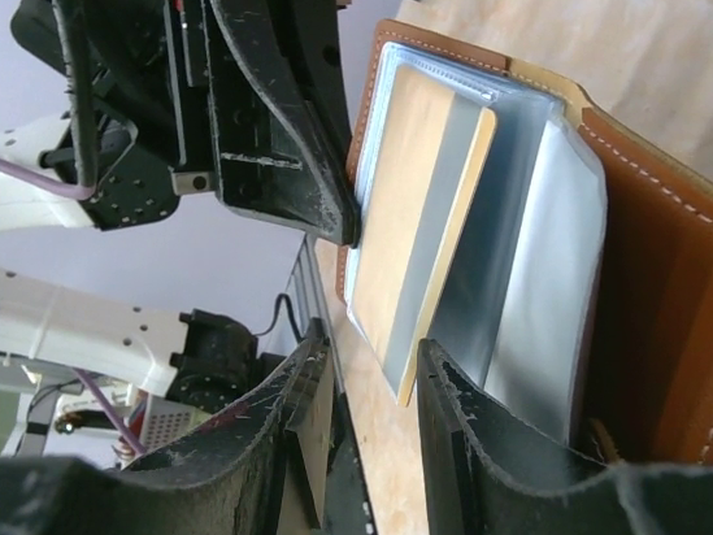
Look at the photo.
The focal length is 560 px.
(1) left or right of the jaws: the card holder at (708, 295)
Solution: Right.
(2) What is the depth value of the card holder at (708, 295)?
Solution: 9.4cm.
